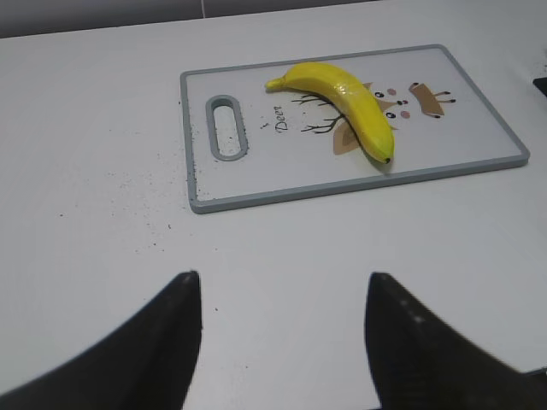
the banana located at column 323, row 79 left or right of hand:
right
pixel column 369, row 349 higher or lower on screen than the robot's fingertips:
lower
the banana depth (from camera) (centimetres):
48.7
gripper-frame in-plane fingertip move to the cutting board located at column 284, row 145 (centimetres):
right: 0.5, then down: 4.0
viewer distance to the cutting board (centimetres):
46.2
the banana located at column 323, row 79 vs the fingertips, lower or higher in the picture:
higher
